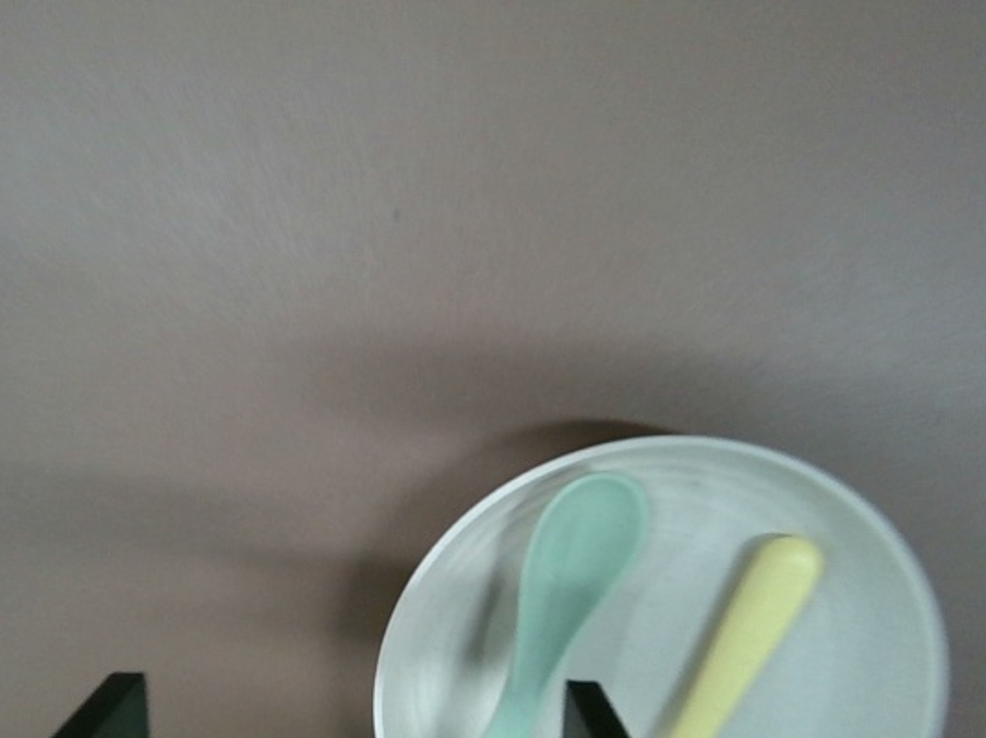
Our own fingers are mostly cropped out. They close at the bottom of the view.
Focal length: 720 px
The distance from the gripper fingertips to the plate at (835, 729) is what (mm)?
214
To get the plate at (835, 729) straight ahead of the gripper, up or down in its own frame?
down
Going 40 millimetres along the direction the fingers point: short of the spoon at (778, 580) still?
yep
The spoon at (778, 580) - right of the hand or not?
yep
